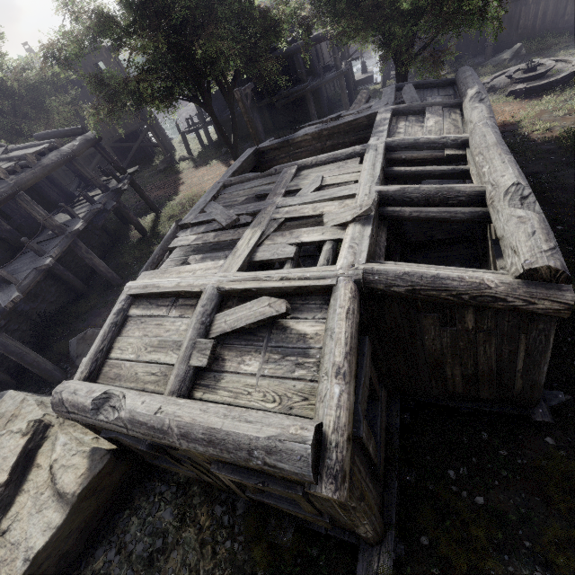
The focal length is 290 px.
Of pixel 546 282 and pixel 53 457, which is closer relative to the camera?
pixel 546 282

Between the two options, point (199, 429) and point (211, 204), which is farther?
point (211, 204)

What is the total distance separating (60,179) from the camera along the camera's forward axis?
23.6 metres

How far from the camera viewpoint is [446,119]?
23.6ft

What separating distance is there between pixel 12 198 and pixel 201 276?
9.54m

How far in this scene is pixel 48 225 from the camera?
10695mm

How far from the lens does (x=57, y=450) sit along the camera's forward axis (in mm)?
5137

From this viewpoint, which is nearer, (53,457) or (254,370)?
(254,370)

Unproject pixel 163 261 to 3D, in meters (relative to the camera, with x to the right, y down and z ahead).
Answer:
(-3.14, -0.65, 7.25)

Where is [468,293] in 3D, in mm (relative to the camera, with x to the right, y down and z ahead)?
(2217, 72, 3521)

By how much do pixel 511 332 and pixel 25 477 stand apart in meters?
8.16

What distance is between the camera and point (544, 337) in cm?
364

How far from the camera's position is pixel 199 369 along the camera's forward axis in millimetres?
4203

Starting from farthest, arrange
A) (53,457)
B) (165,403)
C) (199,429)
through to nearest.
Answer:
(53,457) > (165,403) > (199,429)

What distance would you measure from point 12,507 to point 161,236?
12471 mm

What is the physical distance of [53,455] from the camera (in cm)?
513

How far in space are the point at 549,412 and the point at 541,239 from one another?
312cm

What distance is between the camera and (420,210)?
4.97 m

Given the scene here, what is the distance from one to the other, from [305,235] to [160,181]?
22.3 metres

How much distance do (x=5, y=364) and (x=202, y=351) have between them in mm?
10250

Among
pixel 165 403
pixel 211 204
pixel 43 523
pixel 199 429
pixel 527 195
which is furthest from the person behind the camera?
pixel 211 204

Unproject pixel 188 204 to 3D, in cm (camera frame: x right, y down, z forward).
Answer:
(-608, -509, 1759)

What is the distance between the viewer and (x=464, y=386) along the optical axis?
4.85 meters
